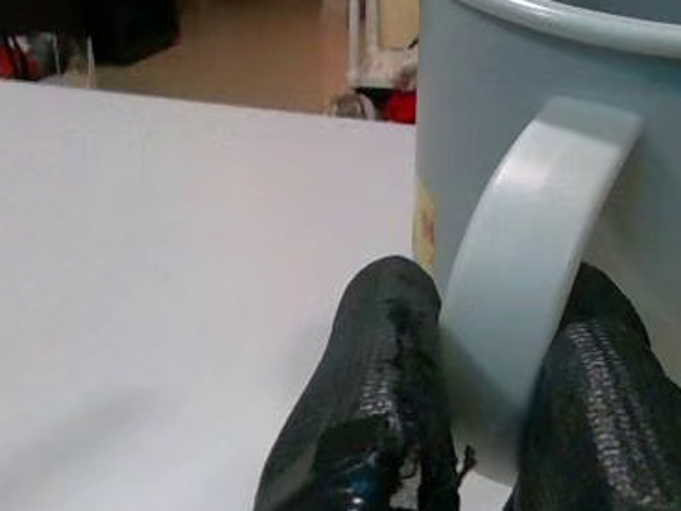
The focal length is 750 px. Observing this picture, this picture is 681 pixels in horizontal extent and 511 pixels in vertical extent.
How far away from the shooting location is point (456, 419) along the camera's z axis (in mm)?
78

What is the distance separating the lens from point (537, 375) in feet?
0.235

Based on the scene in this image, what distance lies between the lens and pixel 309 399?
0.069 meters

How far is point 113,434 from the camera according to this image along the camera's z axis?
0.309 m

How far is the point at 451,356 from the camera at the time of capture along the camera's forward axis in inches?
2.97

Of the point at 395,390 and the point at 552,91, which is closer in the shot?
the point at 395,390

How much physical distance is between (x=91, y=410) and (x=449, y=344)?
0.276 meters

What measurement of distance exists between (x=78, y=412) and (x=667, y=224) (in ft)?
0.920

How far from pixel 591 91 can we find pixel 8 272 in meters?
0.401

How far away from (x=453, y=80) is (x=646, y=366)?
0.053 metres

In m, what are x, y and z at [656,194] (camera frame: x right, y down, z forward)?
(0.040, -0.008, 0.092)

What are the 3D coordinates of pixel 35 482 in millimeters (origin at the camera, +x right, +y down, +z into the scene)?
(-110, 82, 289)

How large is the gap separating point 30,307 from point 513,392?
0.364 meters

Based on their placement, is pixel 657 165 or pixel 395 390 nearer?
pixel 395 390

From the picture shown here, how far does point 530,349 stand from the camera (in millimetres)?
71

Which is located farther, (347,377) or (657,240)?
(657,240)

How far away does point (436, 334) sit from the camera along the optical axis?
0.075m

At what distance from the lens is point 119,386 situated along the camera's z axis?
0.336 m

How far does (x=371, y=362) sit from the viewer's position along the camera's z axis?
6.8cm

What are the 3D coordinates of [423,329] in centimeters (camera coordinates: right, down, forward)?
(0.8, 0.7, 7.4)

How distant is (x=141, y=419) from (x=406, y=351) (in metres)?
0.268
